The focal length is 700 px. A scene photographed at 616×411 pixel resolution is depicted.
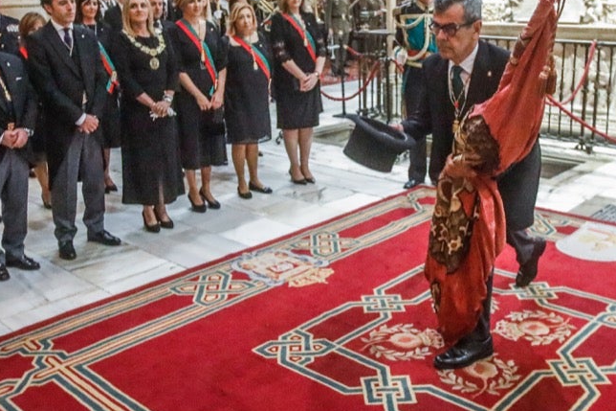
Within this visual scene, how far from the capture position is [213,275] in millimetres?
4749

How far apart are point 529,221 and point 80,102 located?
128 inches

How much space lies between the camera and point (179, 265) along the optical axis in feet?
16.4

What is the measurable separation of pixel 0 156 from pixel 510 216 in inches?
130

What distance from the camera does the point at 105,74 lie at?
212 inches

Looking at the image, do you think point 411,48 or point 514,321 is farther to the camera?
point 411,48

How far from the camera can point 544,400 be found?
3187 mm

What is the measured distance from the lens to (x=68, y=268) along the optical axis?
16.5ft

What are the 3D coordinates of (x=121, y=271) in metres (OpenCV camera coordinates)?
(-1.26, 0.43, 4.94)

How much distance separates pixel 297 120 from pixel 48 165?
220 cm

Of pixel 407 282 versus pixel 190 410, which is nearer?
pixel 190 410

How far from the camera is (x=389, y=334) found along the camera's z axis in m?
3.86

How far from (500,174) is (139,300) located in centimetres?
233

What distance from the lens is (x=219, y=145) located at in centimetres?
631

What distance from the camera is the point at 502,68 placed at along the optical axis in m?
3.47

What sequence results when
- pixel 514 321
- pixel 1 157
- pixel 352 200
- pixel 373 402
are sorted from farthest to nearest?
pixel 352 200 > pixel 1 157 > pixel 514 321 > pixel 373 402

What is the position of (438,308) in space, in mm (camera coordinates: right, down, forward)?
(643, 495, 3462)

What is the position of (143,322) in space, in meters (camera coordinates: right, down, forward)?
(-0.93, 0.65, 4.15)

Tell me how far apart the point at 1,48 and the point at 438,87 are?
14.2 ft

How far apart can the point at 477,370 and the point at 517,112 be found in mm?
1274

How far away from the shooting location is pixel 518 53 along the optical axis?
300 cm

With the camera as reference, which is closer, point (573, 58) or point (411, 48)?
point (411, 48)

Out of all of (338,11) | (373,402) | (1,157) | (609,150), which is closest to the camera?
(373,402)
